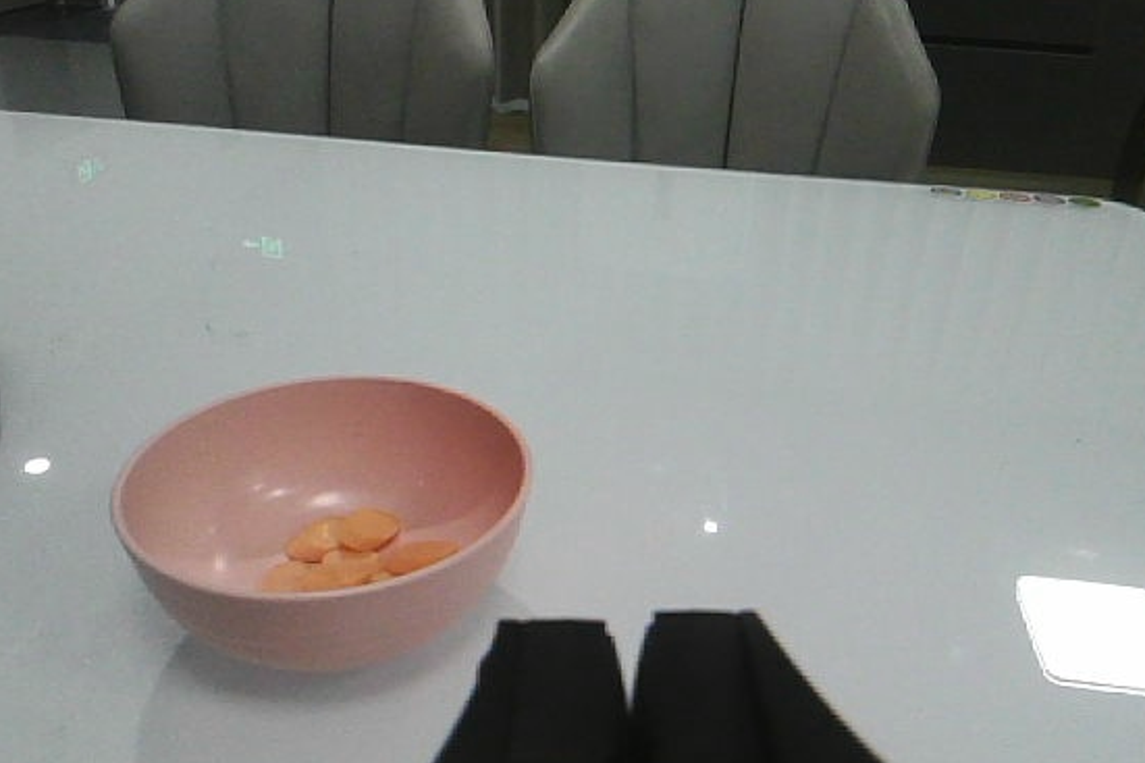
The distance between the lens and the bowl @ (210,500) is 37.1 cm.
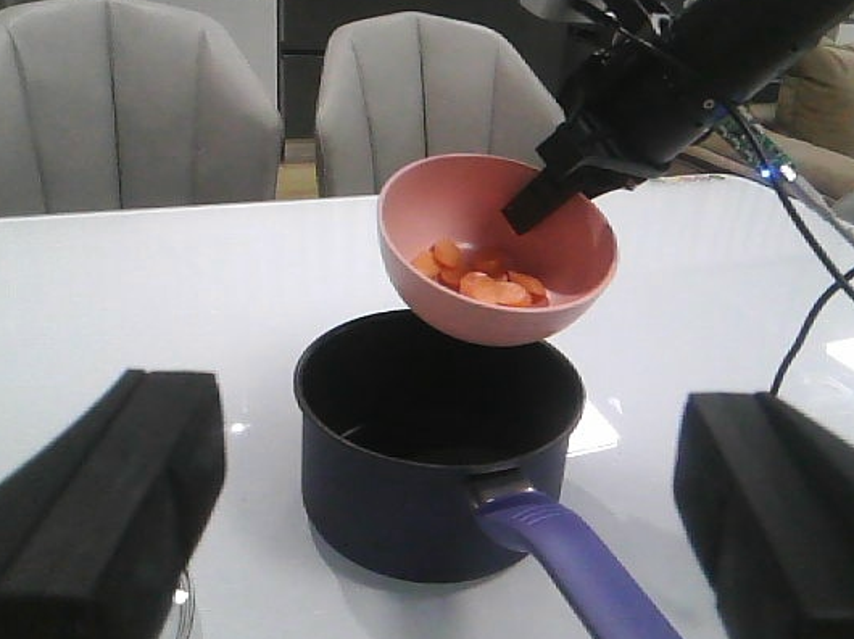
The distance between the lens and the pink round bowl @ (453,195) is 47.4 cm.
